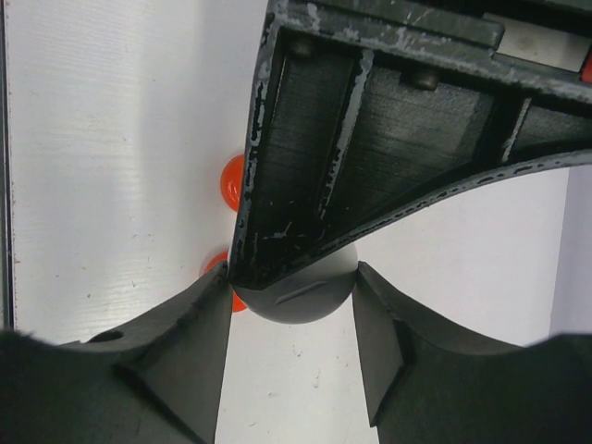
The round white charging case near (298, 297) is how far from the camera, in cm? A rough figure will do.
Roughly 13 centimeters.
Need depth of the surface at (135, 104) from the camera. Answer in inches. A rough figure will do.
Roughly 10 inches.
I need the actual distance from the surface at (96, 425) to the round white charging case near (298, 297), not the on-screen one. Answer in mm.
Roughly 88 millimeters.
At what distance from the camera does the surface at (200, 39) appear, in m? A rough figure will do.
Roughly 0.26 meters.
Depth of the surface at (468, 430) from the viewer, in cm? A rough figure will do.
Roughly 5 centimeters.
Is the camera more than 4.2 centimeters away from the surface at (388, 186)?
Yes.
